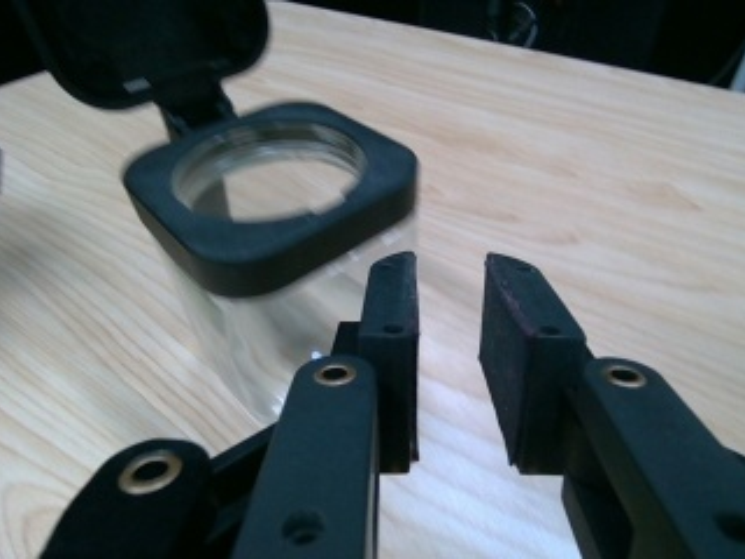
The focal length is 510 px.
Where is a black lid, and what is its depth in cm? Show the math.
Location: (124, 47)
Opposite edges: (43, 54), (259, 54)
Size in the image = 259 − 43 = 216 px
Physical size ≈ 6.5 cm
Distance = focal length × physical size / size in the image = 510 × 6.5 / 216 = 15.3 cm
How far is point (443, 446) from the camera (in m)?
0.172
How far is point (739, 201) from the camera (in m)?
0.274
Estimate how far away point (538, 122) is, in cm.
34.4
